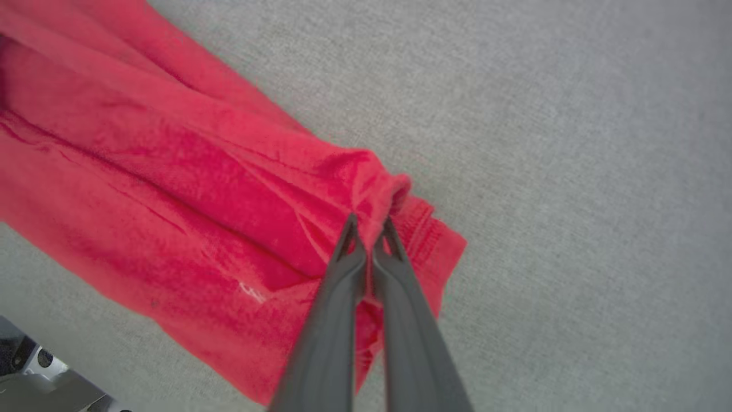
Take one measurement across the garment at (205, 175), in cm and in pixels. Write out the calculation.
True size ≈ 14.2 cm
Endpoints: (118, 302), (262, 93)
Size in pixels = √((262 - 118)² + (302 - 93)²) = 254 px
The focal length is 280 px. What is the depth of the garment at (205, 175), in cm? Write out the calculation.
Depth = focal length × true size / size in pixels = 280 × 14.2 / 254 = 15.7 cm
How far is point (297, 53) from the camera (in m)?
0.166
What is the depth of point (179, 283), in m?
0.151
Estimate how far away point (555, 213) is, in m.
0.164
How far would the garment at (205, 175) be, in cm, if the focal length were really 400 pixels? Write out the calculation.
Depth = focal length × true size / size in pixels = 400 × 14.2 / 254 = 22.4 cm
